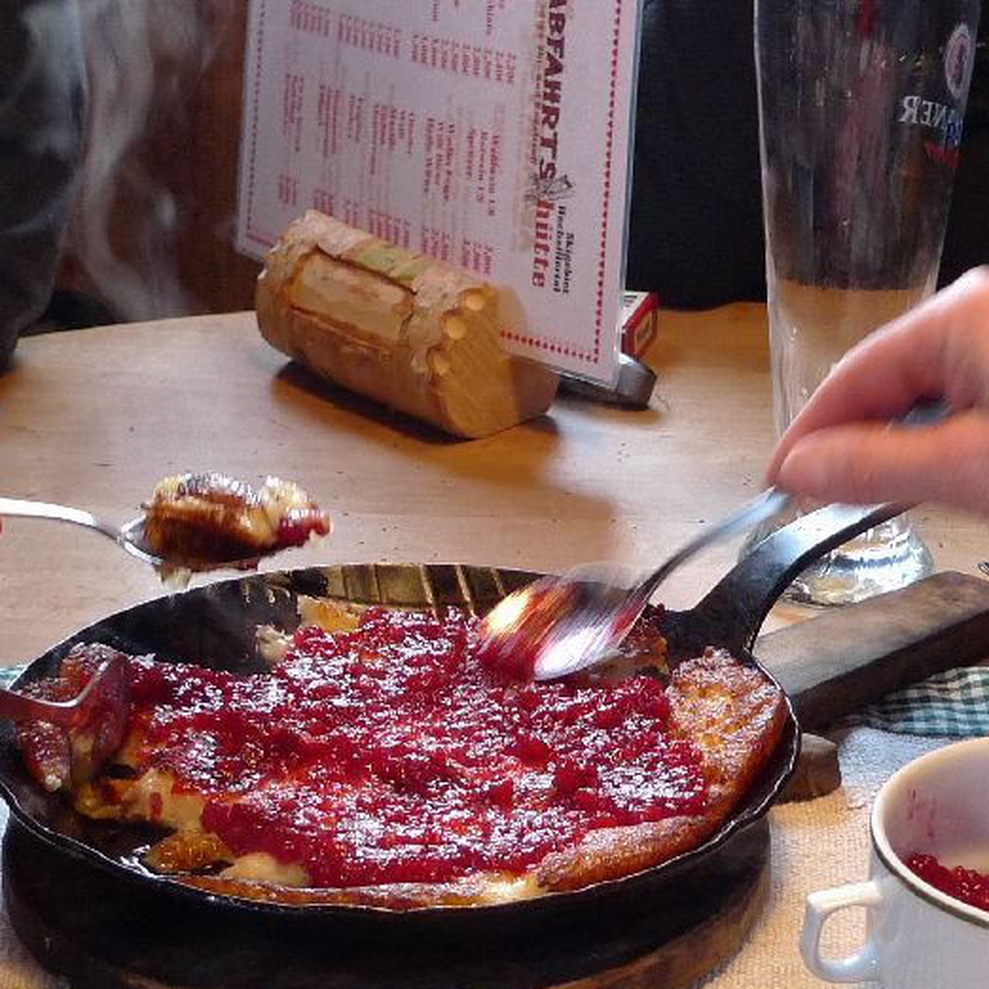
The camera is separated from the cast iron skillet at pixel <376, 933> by 726 mm.
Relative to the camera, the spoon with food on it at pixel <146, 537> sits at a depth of 935 mm.
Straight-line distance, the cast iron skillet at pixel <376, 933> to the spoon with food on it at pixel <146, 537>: 254 mm.
